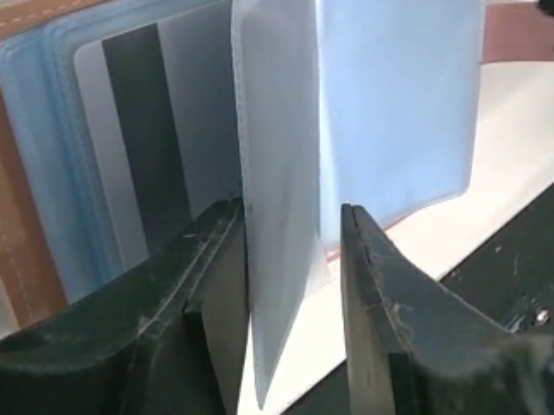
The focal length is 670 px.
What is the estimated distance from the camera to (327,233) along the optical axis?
206mm

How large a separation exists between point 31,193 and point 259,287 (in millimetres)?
55

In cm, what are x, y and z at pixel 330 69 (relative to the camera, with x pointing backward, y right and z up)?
(-17.9, 1.5, 3.8)

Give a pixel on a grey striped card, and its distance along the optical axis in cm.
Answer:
(161, 123), 14.6 cm

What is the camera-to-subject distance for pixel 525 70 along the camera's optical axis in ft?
0.85

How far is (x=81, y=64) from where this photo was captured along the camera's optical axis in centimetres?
12.8

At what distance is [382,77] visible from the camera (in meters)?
0.19

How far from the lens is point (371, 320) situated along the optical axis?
0.08 metres

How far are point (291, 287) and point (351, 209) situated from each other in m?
0.06

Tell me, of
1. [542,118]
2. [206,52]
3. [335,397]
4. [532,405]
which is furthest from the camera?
[542,118]

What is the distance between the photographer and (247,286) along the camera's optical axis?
0.15 meters

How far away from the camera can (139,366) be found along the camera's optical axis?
66 mm

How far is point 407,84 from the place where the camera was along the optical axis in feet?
0.64

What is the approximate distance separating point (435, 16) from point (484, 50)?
4.8 cm

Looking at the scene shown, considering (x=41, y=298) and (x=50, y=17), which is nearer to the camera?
(x=50, y=17)

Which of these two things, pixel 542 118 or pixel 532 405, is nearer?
pixel 532 405

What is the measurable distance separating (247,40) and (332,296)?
11.6 centimetres

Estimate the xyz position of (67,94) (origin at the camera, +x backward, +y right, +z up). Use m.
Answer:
(-0.129, -0.040, 0.022)
